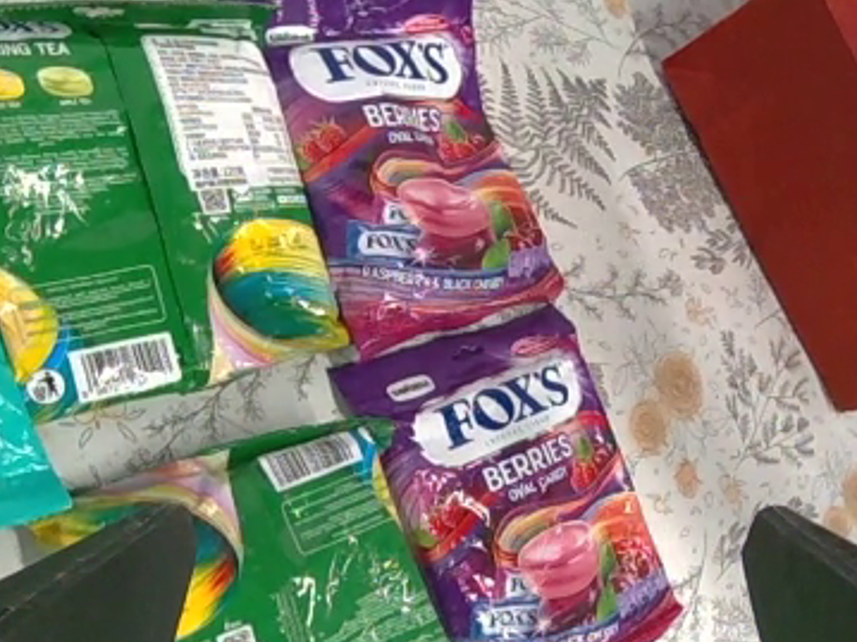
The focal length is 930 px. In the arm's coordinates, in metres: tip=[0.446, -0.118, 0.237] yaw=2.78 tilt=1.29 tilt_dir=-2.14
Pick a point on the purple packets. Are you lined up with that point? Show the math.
Purple packets: pixel (531, 511)
Spot straight below the gripper: (84, 631)
Error right in the image ≈ 0.177 m
Error up in the image ≈ 0.063 m
Image right, in the arm's axes = (cos(yaw), sin(yaw)) = (cos(2.78), sin(2.78)) = (-0.935, 0.354)
Image up, in the arm's axes = (-sin(yaw), cos(yaw)) = (-0.354, -0.935)
Move = error right * image right + error up * image up = 0.177 * (-0.935, 0.354) + 0.063 * (-0.354, -0.935) = (-0.188, 0.004) m
New position = tip + move = (0.446, -0.118) + (-0.188, 0.004) = (0.258, -0.114) m
Length of the move = sqrt((-0.188)^2 + 0.004^2) = 0.188 m
Lined up (within 0.02 m)? 0.188 >= 0.02, so no
